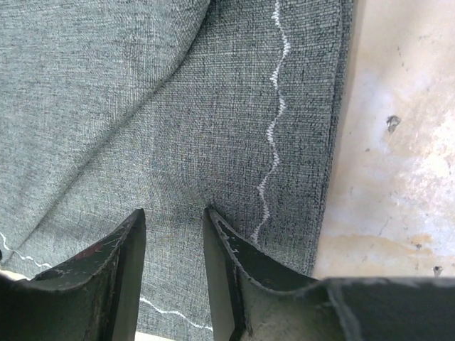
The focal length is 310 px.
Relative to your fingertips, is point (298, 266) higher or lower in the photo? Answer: lower
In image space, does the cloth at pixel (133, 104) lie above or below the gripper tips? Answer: above
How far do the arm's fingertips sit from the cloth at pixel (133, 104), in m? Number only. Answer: 0.056
